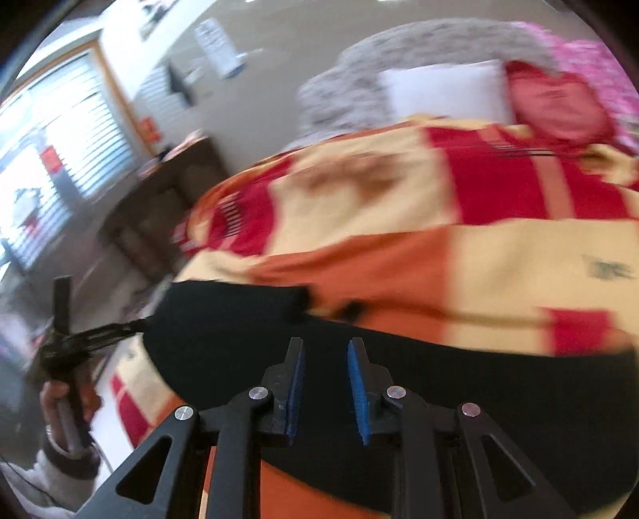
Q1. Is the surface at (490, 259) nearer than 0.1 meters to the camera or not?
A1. no

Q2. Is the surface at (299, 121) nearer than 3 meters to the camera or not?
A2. yes

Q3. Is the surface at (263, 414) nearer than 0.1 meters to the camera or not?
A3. yes

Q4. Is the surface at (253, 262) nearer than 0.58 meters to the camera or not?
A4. yes

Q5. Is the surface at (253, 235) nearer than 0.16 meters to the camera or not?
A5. no

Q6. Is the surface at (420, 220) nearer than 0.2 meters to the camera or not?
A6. no

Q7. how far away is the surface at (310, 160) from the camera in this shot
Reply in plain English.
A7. Estimated at 0.435 meters.

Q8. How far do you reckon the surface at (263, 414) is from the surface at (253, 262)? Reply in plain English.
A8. Close to 0.294 meters.

